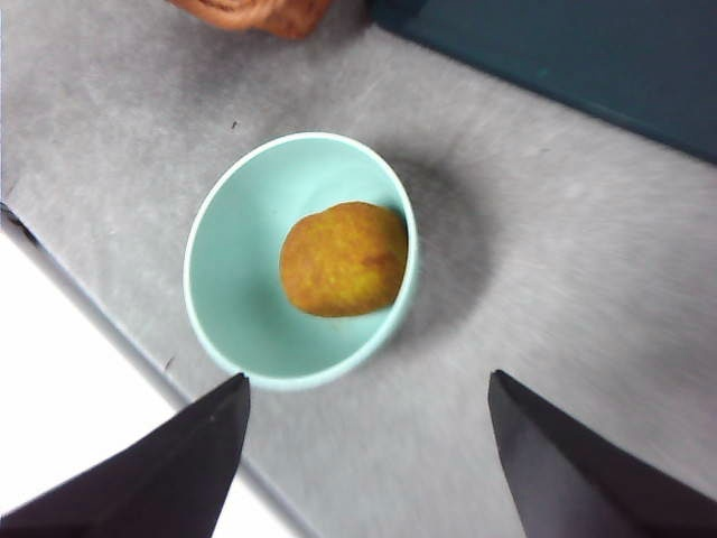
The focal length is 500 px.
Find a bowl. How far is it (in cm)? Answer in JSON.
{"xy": [235, 269], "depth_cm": 26.9}
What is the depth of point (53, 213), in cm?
38.0
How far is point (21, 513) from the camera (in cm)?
6.9
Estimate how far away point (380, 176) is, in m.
0.243
